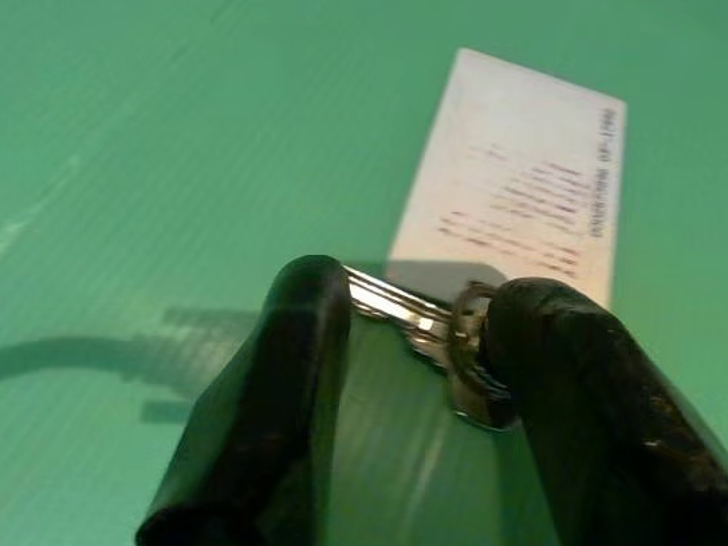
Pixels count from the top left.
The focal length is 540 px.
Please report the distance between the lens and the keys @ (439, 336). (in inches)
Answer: The keys @ (439, 336) sits about 4.4in away.
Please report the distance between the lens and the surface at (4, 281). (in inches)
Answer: The surface at (4, 281) sits about 4.5in away.
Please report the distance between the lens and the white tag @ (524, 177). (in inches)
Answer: The white tag @ (524, 177) sits about 5.3in away.
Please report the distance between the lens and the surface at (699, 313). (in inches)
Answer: The surface at (699, 313) sits about 5.0in away.
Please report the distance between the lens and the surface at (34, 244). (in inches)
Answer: The surface at (34, 244) sits about 4.6in away.
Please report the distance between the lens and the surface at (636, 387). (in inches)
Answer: The surface at (636, 387) sits about 2.5in away.
